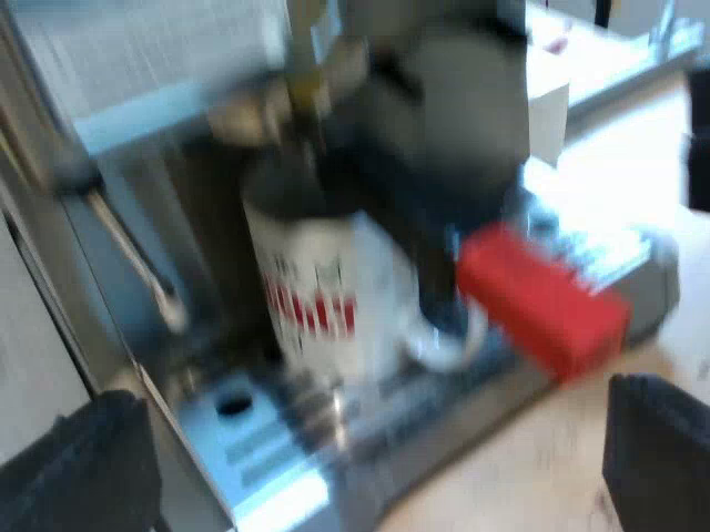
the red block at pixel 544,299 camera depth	17.5 centimetres
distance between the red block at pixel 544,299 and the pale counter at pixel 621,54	59.0 centimetres
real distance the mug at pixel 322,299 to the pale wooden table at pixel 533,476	15.2 centimetres
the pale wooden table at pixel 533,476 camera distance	35.5 centimetres
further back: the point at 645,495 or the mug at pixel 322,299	The mug at pixel 322,299
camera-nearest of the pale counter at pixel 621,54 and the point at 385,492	The point at 385,492
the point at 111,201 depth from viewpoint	30.1 centimetres
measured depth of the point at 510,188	44.2 centimetres
